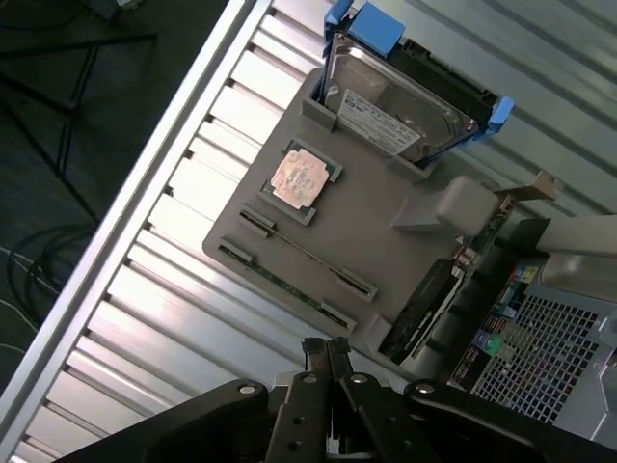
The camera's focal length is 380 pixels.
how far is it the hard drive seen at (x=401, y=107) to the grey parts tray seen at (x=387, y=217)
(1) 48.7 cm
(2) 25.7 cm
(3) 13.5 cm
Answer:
(3)
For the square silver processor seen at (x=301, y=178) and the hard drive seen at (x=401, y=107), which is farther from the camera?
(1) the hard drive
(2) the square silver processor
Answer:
(2)
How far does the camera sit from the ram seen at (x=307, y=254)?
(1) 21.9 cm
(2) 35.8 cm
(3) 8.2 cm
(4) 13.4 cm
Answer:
(2)
